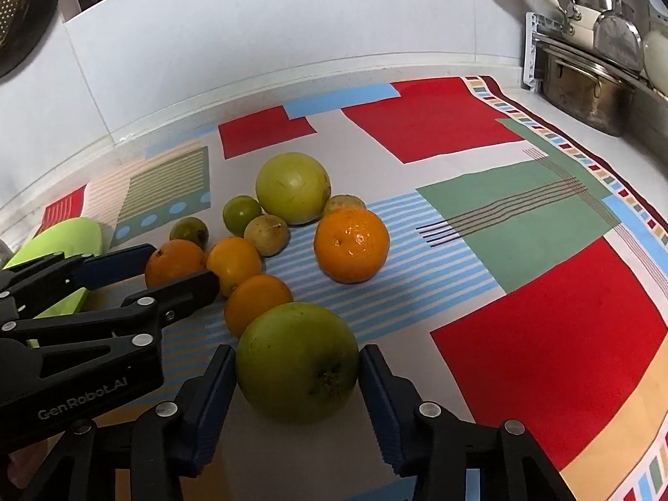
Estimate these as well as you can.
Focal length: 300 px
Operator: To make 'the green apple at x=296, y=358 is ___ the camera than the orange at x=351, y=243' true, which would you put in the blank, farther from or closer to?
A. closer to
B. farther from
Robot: A. closer to
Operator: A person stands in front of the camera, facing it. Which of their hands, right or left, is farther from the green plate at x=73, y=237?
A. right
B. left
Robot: B. left
